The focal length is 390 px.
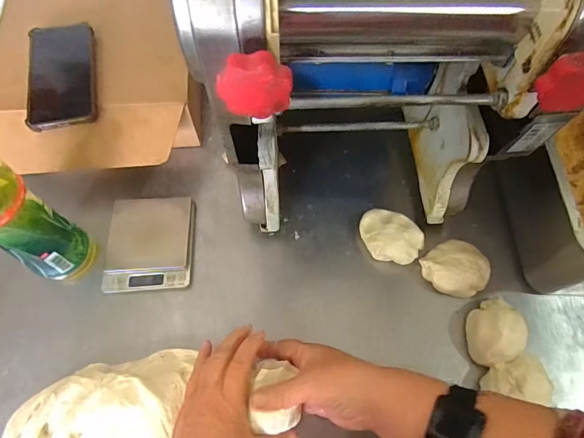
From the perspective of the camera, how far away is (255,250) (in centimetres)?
52.1

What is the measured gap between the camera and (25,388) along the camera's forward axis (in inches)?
18.11

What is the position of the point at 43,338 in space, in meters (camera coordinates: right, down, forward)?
(-0.290, 0.141, 0.483)

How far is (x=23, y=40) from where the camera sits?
549mm

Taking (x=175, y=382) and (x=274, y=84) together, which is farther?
(x=175, y=382)

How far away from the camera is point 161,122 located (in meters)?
0.519

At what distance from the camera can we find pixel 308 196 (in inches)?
21.98

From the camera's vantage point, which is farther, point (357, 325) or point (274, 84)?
point (357, 325)

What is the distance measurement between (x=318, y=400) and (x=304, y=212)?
0.269 meters

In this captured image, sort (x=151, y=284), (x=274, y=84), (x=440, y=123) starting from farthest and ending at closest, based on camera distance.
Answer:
(x=151, y=284), (x=440, y=123), (x=274, y=84)

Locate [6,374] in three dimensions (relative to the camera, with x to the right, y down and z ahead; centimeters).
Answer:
(-31.9, 17.5, 46.4)

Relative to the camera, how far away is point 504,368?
0.423 m

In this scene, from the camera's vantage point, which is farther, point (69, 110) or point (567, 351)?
point (69, 110)

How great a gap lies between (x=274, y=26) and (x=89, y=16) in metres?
0.458

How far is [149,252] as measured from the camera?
50.6cm

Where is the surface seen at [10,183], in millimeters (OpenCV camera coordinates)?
(-256, -33, 377)

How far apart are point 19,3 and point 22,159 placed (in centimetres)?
25.2

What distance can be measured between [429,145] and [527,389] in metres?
0.299

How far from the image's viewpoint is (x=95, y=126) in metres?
0.513

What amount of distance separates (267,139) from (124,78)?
272mm

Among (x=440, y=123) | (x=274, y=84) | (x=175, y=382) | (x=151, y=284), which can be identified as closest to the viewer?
(x=274, y=84)

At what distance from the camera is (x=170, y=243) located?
508 mm

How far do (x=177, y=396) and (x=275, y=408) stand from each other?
0.115 meters
